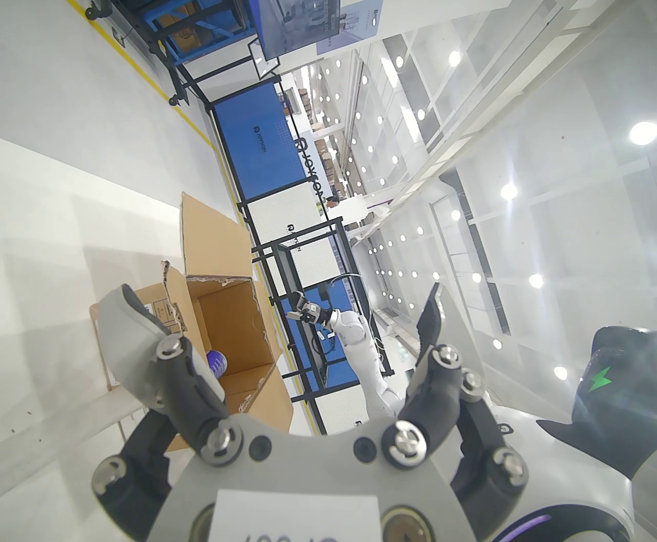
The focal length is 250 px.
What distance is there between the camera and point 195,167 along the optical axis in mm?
2471

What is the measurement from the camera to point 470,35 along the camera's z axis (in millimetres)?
3436

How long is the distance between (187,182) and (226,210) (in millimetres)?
736

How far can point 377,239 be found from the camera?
6.691 metres

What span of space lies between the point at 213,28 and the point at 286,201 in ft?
6.476

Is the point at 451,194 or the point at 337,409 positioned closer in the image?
the point at 337,409

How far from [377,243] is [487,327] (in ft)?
10.525

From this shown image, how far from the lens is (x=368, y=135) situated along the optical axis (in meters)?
5.784

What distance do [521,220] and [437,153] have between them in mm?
1903

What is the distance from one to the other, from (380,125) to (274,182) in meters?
3.689

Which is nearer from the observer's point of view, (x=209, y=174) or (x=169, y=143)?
(x=169, y=143)

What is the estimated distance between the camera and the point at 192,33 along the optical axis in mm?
2419

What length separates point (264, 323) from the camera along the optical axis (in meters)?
0.627

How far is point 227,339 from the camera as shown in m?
0.631

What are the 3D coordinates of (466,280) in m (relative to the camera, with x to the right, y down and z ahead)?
(3.278, 0.107, 5.210)

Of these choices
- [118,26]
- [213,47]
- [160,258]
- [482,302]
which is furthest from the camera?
[482,302]

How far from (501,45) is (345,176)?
3.636 metres

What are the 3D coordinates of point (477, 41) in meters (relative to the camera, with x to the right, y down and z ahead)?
(2.543, -3.649, 3.492)

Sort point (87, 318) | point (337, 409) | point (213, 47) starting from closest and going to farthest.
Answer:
point (87, 318) < point (213, 47) < point (337, 409)

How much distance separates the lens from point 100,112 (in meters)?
1.360

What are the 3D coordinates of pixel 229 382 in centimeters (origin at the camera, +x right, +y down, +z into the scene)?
(-19.2, 24.1, 55.0)

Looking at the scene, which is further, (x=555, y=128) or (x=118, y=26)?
(x=555, y=128)

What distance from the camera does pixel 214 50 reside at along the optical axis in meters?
2.681
